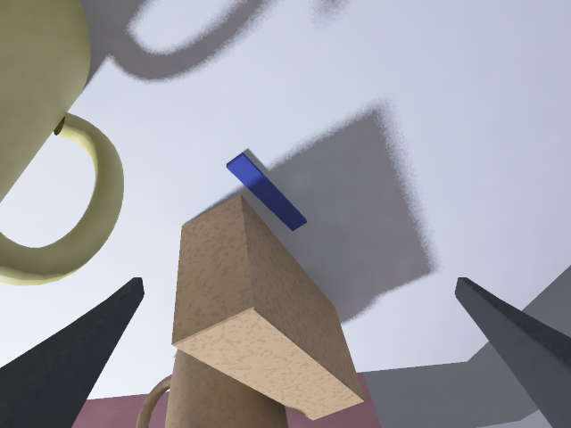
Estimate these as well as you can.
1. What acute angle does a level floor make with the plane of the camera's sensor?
42°
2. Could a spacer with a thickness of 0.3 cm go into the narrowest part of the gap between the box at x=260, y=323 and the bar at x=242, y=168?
Yes
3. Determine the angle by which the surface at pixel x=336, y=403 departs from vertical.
90°
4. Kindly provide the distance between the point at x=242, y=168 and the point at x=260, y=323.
8.2 cm
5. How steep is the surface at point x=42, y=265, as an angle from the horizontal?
63°
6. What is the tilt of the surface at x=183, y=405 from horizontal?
88°
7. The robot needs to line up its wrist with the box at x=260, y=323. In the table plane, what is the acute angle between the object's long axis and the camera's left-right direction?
62°
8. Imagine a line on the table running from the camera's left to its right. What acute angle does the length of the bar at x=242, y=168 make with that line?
56°
